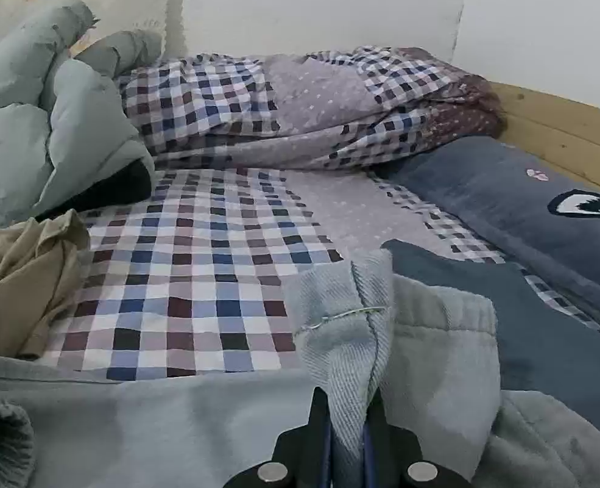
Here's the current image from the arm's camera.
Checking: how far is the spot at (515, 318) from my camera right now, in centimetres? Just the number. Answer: 39.6
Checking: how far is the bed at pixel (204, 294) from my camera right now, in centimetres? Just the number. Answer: 37.9
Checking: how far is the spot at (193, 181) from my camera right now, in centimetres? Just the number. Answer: 67.8
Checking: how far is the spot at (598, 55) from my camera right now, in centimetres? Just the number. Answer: 67.8
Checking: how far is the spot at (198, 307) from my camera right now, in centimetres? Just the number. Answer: 35.9
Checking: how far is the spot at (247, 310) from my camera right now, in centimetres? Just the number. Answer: 36.8
